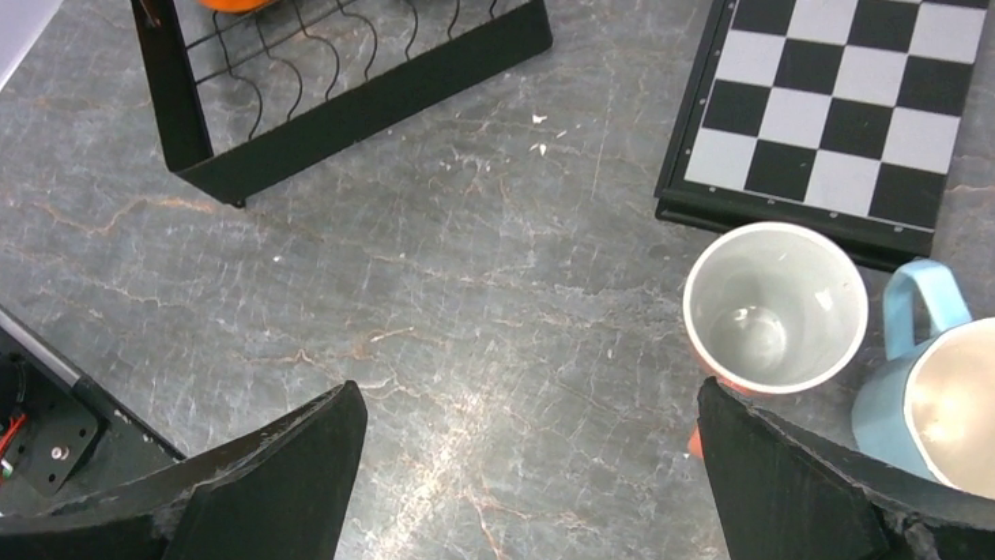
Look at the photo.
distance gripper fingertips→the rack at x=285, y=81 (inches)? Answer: about 17.3 in
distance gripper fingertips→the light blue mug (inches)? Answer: about 11.5 in
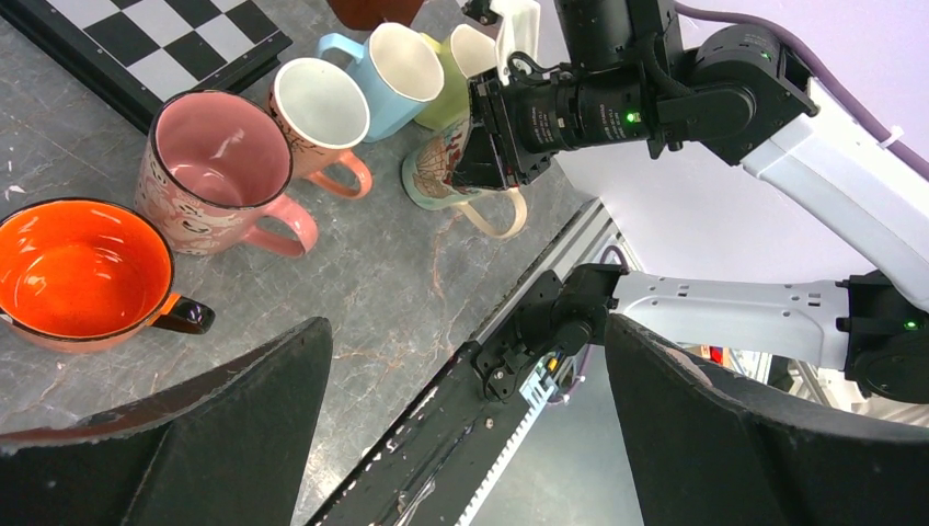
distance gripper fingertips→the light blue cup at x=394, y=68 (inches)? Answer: about 15.2 in
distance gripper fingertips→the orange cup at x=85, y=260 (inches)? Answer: about 13.0 in
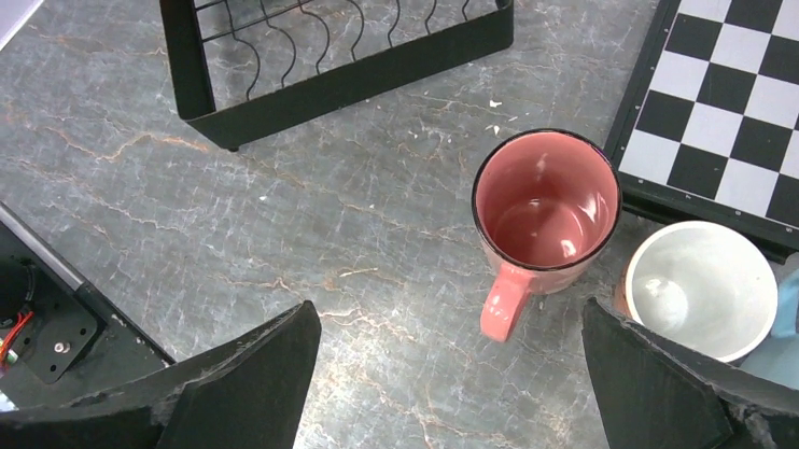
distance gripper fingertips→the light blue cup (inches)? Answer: about 9.2 in
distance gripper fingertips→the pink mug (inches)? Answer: about 9.3 in
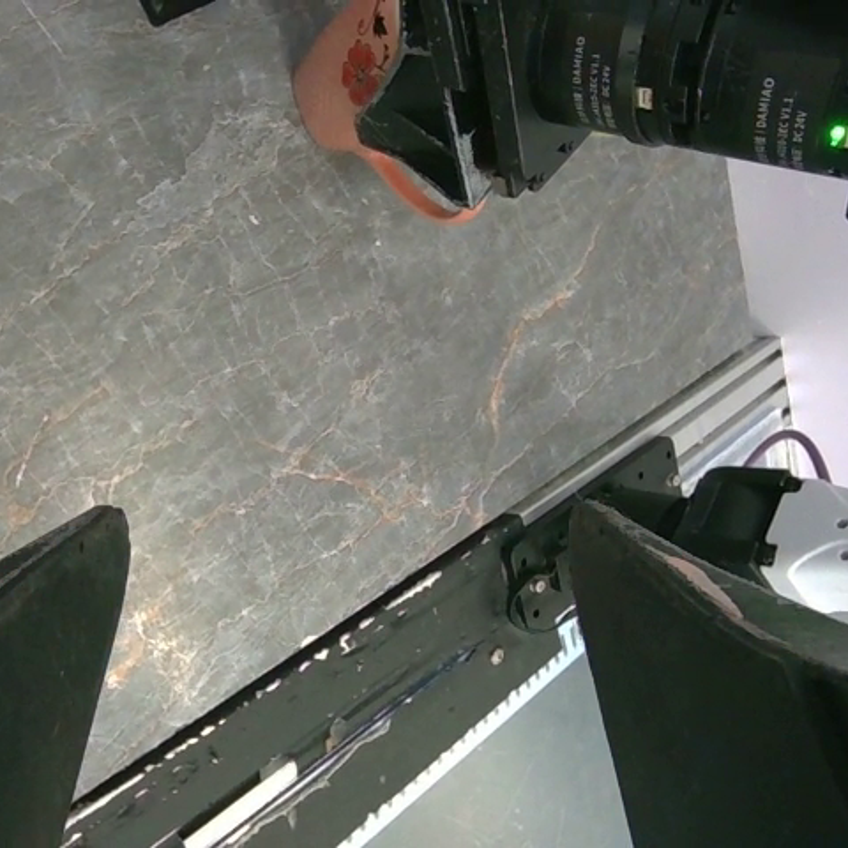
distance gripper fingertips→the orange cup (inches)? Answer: about 10.9 in
